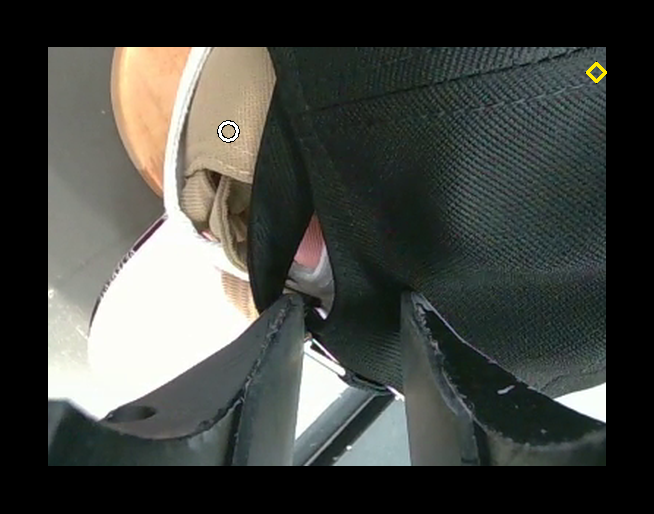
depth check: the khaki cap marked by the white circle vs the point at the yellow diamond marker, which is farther khaki cap marked by the white circle
